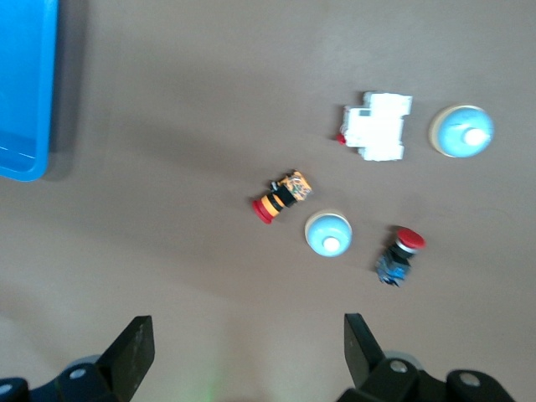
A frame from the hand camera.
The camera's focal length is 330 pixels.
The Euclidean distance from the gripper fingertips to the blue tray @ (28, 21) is 43 cm.
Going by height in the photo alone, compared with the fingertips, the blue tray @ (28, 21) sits higher.
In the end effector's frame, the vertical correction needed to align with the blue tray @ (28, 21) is 24 cm up.
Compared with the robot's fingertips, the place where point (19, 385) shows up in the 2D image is lower.
